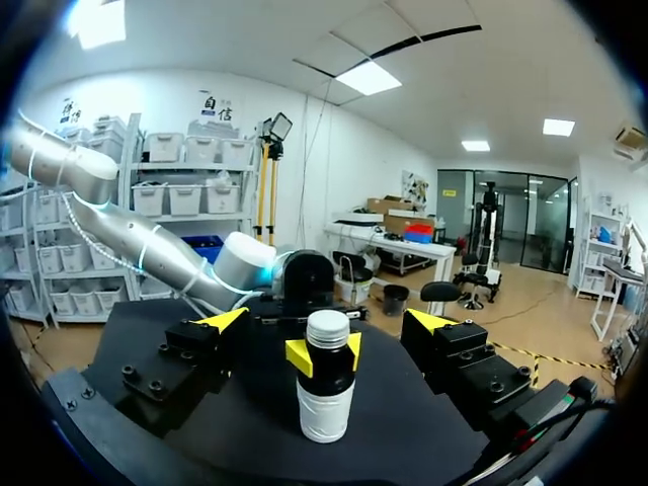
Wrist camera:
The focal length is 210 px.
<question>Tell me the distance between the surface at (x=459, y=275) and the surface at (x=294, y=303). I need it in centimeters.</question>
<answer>286.7 centimeters</answer>
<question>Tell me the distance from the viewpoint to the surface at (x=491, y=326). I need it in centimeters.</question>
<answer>161.1 centimeters</answer>
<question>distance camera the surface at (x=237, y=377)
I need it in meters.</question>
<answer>0.300 meters</answer>
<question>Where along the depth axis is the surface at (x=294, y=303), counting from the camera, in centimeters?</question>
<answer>27.1 centimeters</answer>
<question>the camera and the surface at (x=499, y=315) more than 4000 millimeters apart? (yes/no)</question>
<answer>No</answer>
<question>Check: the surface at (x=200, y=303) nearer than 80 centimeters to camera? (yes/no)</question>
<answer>Yes</answer>
